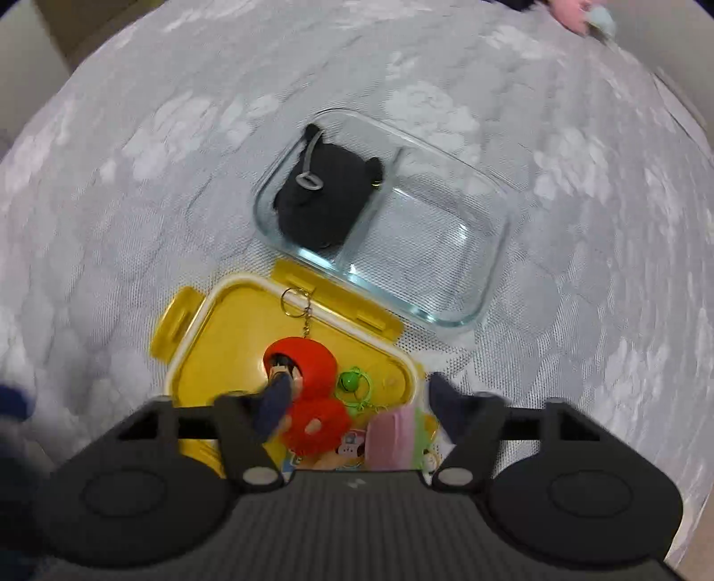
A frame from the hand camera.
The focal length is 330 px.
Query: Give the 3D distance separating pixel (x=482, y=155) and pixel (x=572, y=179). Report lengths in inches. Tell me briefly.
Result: About 5.4 in.
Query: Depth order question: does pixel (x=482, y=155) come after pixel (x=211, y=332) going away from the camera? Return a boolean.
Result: True
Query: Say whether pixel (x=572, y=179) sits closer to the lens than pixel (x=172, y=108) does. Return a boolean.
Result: False
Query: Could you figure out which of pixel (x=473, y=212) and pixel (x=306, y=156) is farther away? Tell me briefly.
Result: That would be pixel (x=473, y=212).
